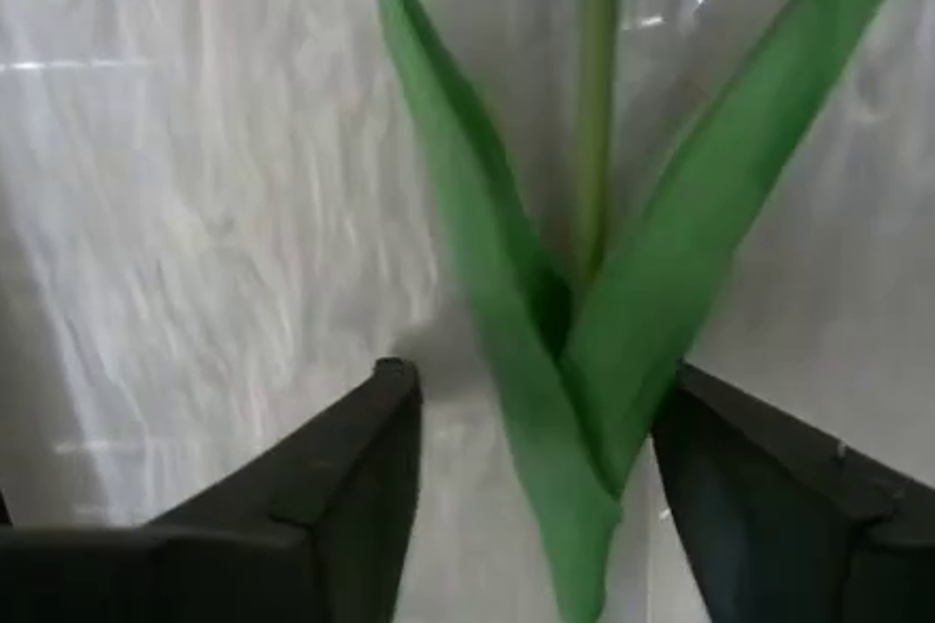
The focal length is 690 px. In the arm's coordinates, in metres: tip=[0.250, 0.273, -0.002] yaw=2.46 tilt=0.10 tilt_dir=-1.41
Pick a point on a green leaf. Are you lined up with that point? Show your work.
Green leaf: at (664, 273)
Where the gripper would land: (541, 385)
Gap right in the image ~ 0.015 m
Gap up in the image ~ 0.023 m
Image right, in the arm's axes = (cos(yaw), sin(yaw)) = (cos(2.46), sin(2.46)) = (-0.777, 0.630)
Image up, in the arm's axes = (-sin(yaw), cos(yaw)) = (-0.630, -0.777)
Move = gap right * image right + gap up * image up = 0.015 * (-0.777, 0.630) + 0.023 * (-0.630, -0.777) = (-0.026, -0.008) m
New position = tip + move = (0.250, 0.273) + (-0.026, -0.008) = (0.224, 0.265) m
Length of the move = sqrt((-0.026)**2 + (-0.008)**2) = 0.027 m
Lined up (within 0.02 m)? 0.027 >= 0.02, so no
